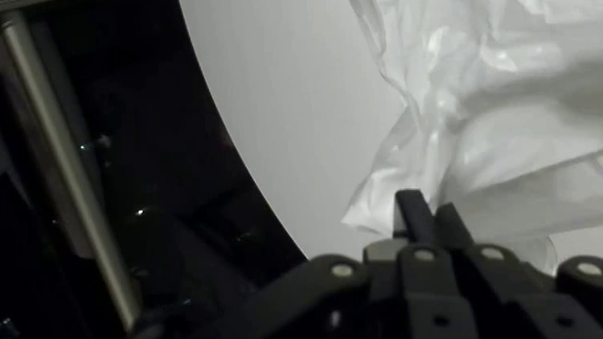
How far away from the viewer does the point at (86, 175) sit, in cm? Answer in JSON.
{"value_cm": 84.0}
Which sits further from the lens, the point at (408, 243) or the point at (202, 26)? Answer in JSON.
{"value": "point at (202, 26)"}
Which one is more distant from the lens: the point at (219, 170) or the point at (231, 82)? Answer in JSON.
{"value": "point at (219, 170)"}
